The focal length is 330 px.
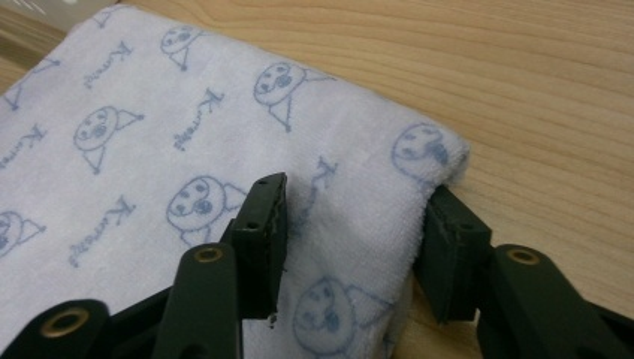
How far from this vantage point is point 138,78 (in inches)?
5.32

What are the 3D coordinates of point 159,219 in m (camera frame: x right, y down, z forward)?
(-0.051, 0.013, 0.106)

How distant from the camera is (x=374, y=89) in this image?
0.137 meters

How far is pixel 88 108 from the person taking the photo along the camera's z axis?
0.133m

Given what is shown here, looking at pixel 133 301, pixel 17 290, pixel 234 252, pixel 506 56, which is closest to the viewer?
pixel 234 252

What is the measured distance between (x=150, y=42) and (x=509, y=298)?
160mm

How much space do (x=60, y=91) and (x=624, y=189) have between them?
0.701 ft

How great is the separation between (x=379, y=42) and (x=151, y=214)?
117 millimetres

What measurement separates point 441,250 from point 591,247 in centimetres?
6.1

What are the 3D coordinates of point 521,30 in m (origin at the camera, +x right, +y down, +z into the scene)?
(0.084, -0.061, 0.132)

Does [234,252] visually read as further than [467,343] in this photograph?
No

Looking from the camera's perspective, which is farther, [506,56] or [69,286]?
[506,56]

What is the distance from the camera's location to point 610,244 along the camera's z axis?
95mm

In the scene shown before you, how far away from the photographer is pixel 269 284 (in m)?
0.068

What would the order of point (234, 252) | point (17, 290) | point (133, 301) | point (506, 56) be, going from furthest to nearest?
point (506, 56), point (17, 290), point (133, 301), point (234, 252)

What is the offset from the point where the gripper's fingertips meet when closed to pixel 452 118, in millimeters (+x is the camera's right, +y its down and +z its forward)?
(43, -29, 11)

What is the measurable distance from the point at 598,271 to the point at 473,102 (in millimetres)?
67

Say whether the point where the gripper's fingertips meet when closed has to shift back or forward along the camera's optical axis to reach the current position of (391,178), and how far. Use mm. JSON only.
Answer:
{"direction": "back", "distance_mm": 34}

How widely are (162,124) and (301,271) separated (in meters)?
0.082

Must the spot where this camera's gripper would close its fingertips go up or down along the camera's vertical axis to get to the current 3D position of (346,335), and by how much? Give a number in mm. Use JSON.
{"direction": "down", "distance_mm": 27}

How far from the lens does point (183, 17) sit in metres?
0.187

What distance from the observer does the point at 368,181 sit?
80 mm

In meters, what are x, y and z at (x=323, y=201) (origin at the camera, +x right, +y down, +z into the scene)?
(0.002, 0.006, 0.082)

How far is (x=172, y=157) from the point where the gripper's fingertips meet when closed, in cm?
6.2

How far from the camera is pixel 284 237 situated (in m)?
0.081

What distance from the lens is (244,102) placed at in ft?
0.383

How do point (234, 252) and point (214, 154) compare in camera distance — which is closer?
point (234, 252)
